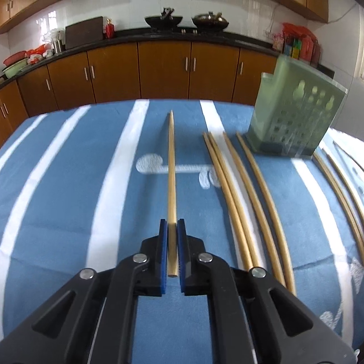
How far is the loose chopsticks at (229,197) from me, looking through this camera (inches)? 6.8 inches
distance camera the green perforated holder at (296,111)
(Unit: inches) 6.9 inches
distance from the green perforated holder at (296,111) to the loose chopsticks at (229,197) (inches)? 5.8 inches
Camera-to-cabinets at (114,75) range (inches)? 40.8 inches
